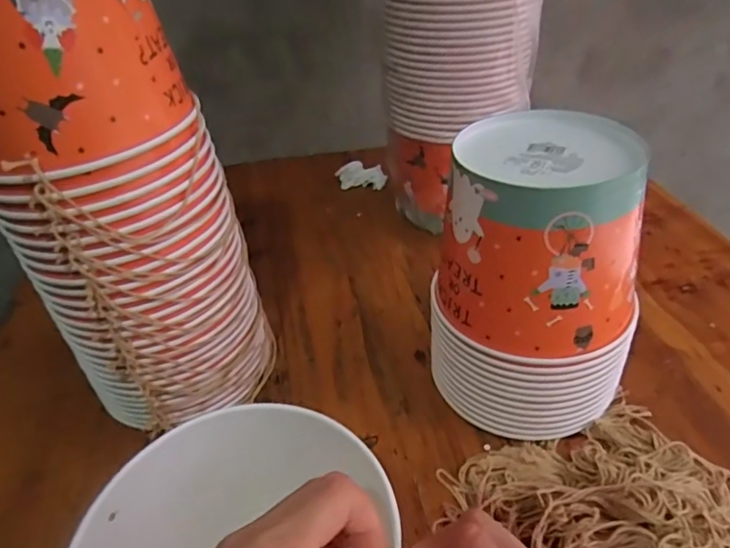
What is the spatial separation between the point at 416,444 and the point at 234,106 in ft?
2.005

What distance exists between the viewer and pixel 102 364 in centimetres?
43.6

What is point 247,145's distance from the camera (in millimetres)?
886

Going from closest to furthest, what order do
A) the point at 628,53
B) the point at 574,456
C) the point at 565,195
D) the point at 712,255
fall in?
the point at 565,195
the point at 574,456
the point at 712,255
the point at 628,53

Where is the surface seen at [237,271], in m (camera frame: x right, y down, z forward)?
(-0.110, -0.002, 0.466)

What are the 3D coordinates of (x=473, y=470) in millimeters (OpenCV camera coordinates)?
(86, 156, 429)

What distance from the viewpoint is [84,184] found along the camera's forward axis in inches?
13.45

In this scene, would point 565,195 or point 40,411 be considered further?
point 40,411

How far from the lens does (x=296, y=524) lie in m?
0.217

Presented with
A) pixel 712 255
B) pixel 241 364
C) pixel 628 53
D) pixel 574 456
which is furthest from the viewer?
pixel 628 53

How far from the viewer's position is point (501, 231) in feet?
1.180

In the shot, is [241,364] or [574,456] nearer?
[574,456]

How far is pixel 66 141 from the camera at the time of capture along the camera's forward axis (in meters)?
0.329

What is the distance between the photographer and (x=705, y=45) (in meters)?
0.906

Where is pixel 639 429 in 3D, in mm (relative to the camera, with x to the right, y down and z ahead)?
(220, 125, 435)

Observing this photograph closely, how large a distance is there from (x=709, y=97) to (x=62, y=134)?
1.054m

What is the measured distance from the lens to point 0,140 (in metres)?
0.325

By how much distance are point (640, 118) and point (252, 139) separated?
68.0 cm

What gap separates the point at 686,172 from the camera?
104.2 cm

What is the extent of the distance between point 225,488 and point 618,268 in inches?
11.51

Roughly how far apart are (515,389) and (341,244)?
32.4cm

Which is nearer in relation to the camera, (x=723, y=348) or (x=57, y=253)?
(x=57, y=253)

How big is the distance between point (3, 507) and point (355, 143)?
0.675m
